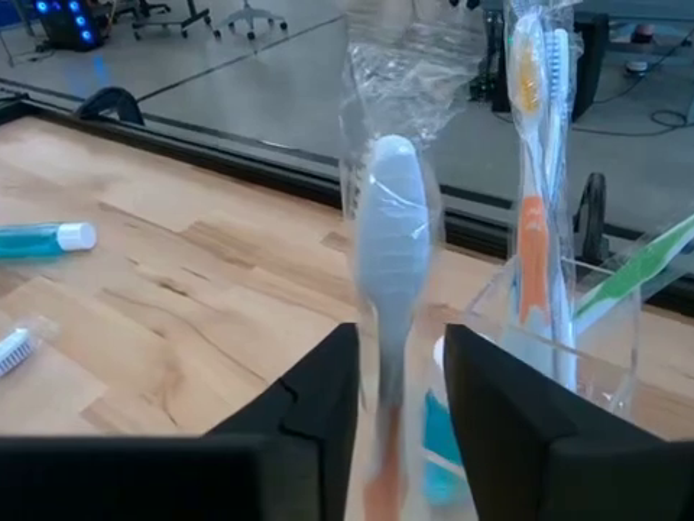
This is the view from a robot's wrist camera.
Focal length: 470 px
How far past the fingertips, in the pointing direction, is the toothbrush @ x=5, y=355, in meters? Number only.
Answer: 0.154
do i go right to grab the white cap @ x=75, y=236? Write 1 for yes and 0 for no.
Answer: 0
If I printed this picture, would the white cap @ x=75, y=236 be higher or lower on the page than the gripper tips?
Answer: higher
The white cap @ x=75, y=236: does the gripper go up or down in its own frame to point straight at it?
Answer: down
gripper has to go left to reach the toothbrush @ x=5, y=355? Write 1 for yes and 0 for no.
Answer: 1
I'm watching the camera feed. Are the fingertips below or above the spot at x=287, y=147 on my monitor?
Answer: below
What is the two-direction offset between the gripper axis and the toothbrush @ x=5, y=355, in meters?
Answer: left by 0.229, then down by 0.099
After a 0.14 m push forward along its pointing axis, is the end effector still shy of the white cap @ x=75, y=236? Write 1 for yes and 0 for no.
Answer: 1
